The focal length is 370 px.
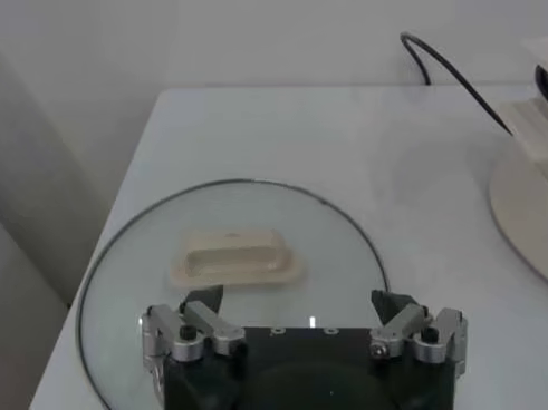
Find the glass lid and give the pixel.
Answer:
(143, 256)

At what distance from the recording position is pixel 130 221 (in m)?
0.389

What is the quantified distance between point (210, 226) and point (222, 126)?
0.193m

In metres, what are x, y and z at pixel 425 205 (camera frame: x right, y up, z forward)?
(0.169, -0.001, 0.407)

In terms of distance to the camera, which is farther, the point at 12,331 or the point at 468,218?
the point at 12,331

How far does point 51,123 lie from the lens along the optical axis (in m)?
0.627

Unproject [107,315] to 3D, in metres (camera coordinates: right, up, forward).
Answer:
(-0.142, -0.095, 0.313)

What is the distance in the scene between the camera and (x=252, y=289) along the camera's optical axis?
0.328 m

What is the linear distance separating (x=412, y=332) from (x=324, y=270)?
186 millimetres

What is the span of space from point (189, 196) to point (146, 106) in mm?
284

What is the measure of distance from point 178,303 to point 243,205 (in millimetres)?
128

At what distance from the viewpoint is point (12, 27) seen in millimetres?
519

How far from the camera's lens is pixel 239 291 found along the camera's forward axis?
1.070 ft

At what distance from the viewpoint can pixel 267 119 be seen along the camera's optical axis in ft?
1.745

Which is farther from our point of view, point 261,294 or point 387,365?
point 261,294

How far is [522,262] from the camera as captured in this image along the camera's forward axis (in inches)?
13.82

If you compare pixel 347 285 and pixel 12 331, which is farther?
pixel 12 331

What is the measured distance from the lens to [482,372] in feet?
0.919
